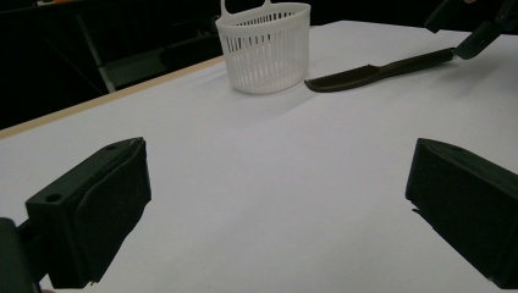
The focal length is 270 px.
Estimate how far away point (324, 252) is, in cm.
17.5
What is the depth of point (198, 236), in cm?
19.5
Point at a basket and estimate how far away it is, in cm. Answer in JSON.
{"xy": [263, 33], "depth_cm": 32.3}
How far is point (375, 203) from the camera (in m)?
0.203
